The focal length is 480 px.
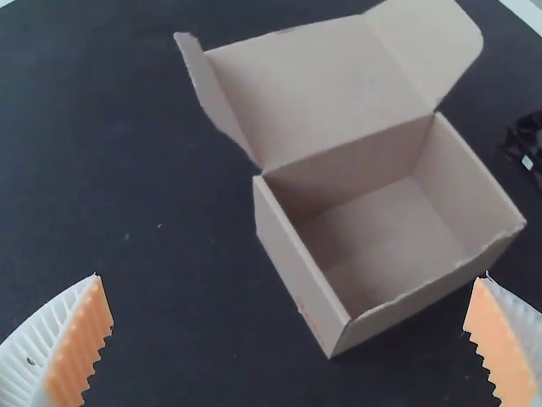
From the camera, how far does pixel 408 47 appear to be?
0.40 metres

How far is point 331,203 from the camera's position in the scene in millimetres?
426

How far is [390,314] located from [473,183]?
13.7 centimetres

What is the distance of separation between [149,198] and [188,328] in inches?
5.32

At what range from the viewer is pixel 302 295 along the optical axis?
1.146 feet

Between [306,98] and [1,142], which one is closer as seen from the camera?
[306,98]

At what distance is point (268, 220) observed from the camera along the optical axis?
35.4 centimetres

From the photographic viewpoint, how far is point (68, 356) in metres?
0.10

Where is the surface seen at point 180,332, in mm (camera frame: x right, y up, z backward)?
(-74, -103, -366)

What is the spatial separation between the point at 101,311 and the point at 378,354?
286 millimetres

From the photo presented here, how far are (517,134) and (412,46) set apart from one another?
179 millimetres

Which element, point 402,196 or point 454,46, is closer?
point 454,46

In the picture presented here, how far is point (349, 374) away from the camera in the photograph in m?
0.35

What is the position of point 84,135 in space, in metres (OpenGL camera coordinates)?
(-0.207, 0.075, -0.484)

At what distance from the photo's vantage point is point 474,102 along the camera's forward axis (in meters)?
0.53

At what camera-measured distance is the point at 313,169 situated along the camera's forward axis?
36.8 centimetres

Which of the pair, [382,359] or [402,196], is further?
[402,196]

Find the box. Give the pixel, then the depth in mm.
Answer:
[383,247], 411 mm
